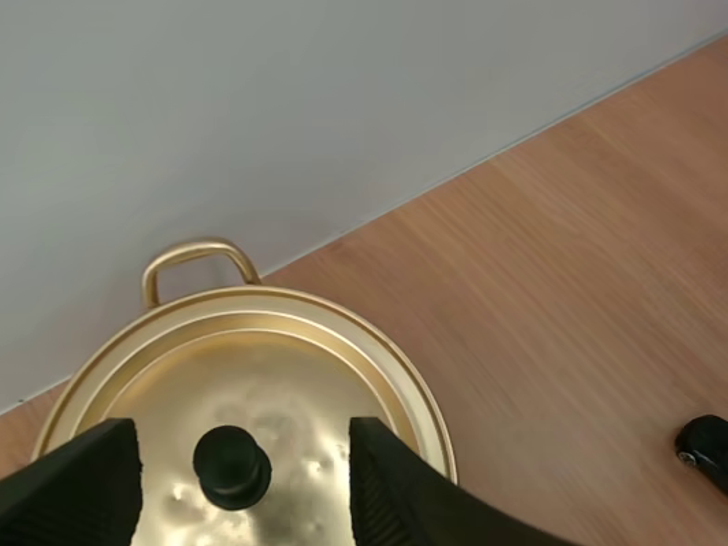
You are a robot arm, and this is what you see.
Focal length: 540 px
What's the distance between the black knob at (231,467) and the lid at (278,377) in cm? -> 5.1 cm
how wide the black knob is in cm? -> 2.6 cm
